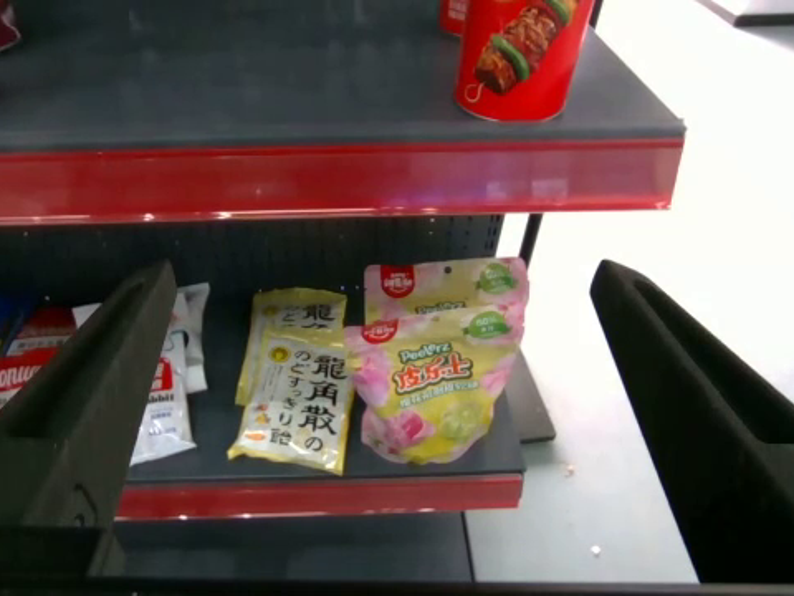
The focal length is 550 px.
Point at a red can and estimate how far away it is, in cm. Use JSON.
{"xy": [523, 38], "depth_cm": 27.6}
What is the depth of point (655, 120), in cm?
30.8
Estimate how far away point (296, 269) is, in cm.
79.9
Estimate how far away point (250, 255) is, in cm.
78.4
